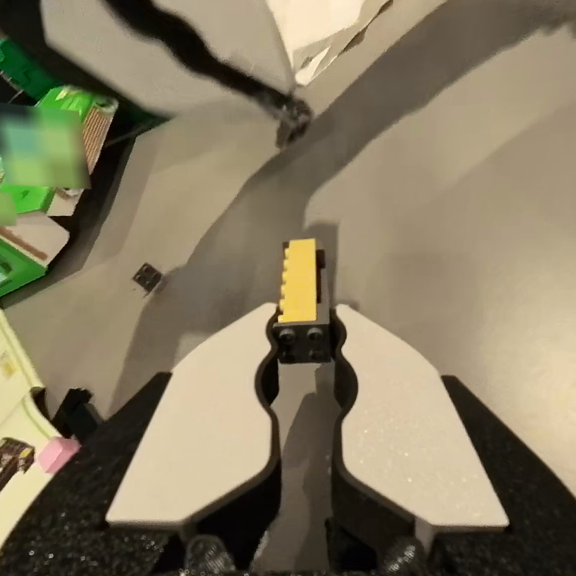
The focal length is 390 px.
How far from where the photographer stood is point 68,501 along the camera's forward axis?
0.206 ft

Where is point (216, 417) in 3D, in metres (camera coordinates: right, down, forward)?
(-0.015, 0.028, 0.080)

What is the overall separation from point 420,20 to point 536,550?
0.351m

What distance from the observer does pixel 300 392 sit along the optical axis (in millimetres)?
174

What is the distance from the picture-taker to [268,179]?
29.2 centimetres

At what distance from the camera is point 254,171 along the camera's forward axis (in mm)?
310

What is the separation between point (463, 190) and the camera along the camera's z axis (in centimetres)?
19.5

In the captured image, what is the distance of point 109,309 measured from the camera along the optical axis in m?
0.303

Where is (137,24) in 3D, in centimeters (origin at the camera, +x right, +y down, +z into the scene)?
(-4.7, -8.2, 13.8)

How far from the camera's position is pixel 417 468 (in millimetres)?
67

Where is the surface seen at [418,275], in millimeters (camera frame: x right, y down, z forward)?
(61, -4, 179)

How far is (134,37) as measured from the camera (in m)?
0.138

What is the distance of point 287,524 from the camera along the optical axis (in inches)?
5.53
